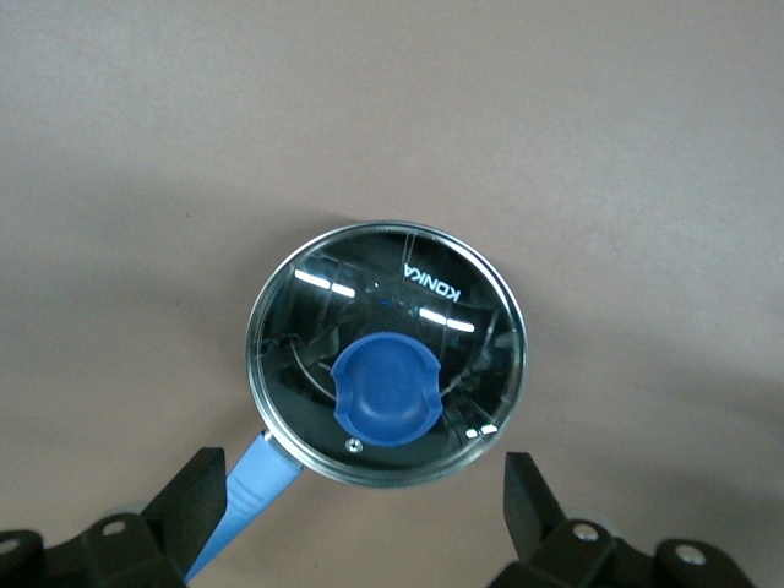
Ignoring left-right and up-down, how far ahead of the fingers along the approach axis is the blue knob located at (385, 374)? -> 8 cm
What is the fingertip distance to the blue handle located at (262, 472)? -> 17 cm
